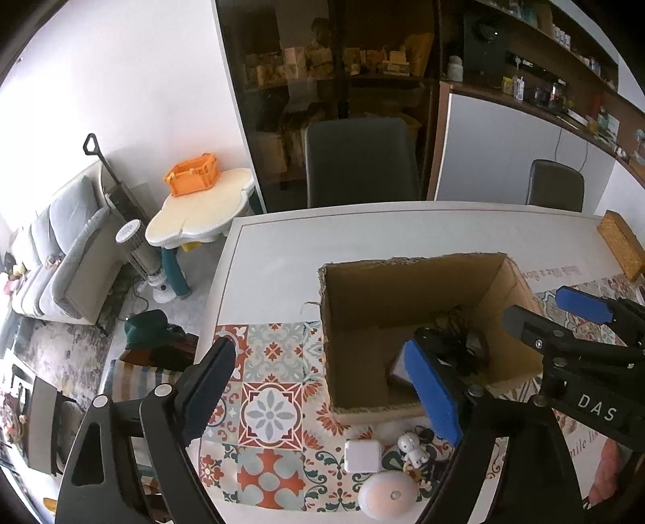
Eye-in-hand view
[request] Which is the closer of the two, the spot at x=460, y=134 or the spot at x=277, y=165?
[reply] spot at x=460, y=134
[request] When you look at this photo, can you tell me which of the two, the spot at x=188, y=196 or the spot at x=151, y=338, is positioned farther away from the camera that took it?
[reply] spot at x=188, y=196
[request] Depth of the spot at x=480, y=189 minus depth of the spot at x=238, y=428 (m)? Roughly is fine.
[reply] 0.67
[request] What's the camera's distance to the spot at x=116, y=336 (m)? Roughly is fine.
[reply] 1.22
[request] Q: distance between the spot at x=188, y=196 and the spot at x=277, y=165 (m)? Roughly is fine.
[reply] 0.56
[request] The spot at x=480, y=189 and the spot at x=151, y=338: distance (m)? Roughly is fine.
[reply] 1.33
